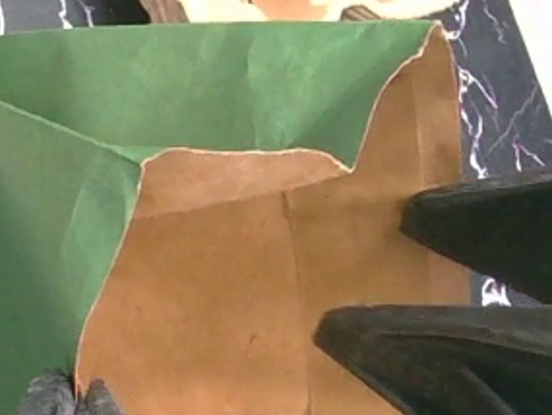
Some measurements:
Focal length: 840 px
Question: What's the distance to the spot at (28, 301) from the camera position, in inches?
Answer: approx. 6.3 in

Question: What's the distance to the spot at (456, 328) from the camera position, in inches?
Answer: approx. 7.3 in

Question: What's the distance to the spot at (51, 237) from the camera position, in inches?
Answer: approx. 5.8 in

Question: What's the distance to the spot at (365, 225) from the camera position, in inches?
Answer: approx. 9.7 in

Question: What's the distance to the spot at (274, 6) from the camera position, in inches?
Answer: approx. 20.0 in

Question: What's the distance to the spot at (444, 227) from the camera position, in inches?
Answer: approx. 9.5 in

